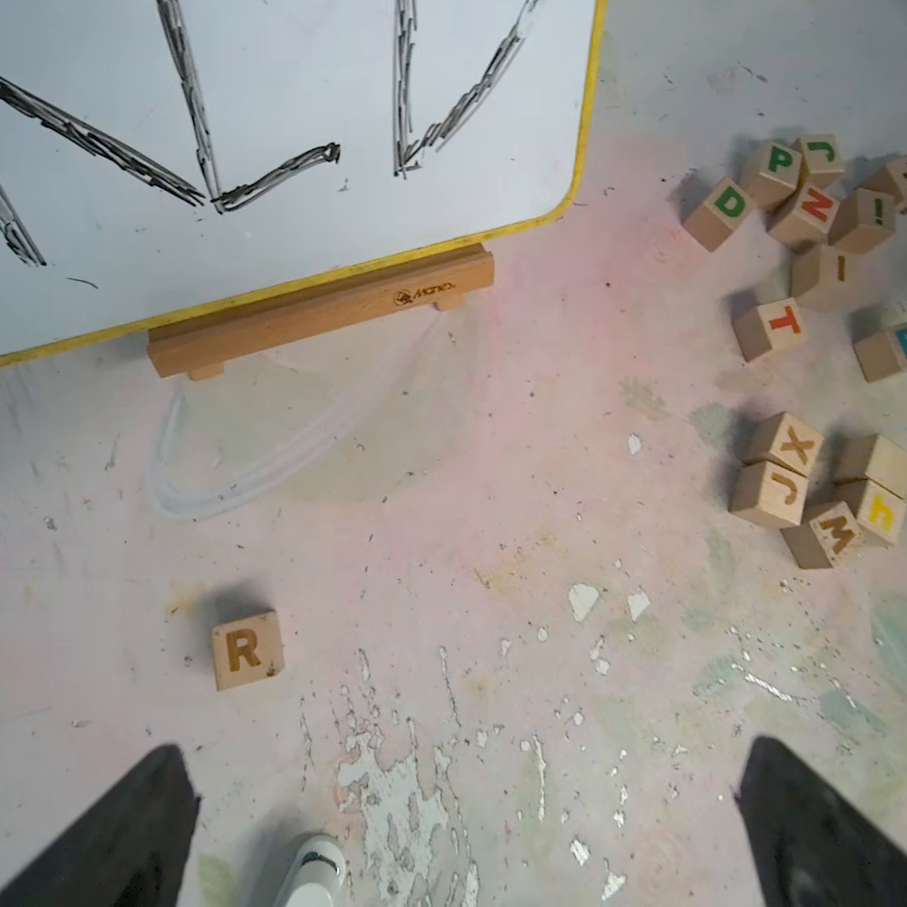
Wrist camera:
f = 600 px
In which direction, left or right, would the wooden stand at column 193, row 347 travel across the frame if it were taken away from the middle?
Left.

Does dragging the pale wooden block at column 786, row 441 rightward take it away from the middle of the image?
Yes.

